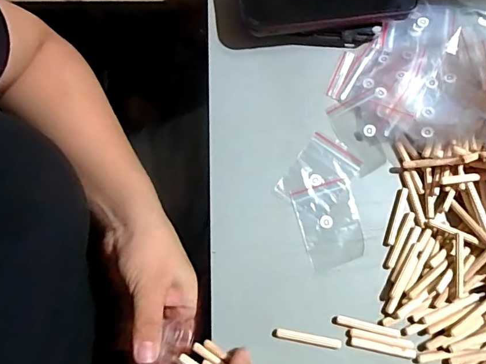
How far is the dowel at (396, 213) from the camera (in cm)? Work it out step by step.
Edges: (404, 188), (387, 246)
Actual size ≈ 5.1 cm
Size in the image = sqrt((404 - 387)^2 + (246 - 188)^2) = 60 px
Focal length ≈ 430 px
Distance = focal length * actual size / size in the image = 430 * 5.1 / 60 = 36.5 cm
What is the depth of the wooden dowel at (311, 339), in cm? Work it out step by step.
Edges: (272, 332), (341, 346)
Actual size ≈ 5.4 cm
Size in the image = sqrt((341 - 272)^2 + (346 - 332)^2) = 70 px
Distance = focal length * actual size / size in the image = 430 * 5.4 / 70 = 33.2 cm
